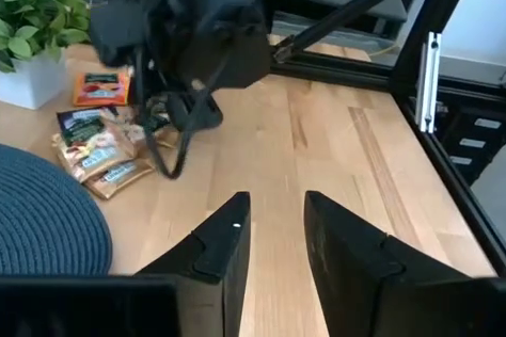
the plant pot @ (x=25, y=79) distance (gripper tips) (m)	0.364
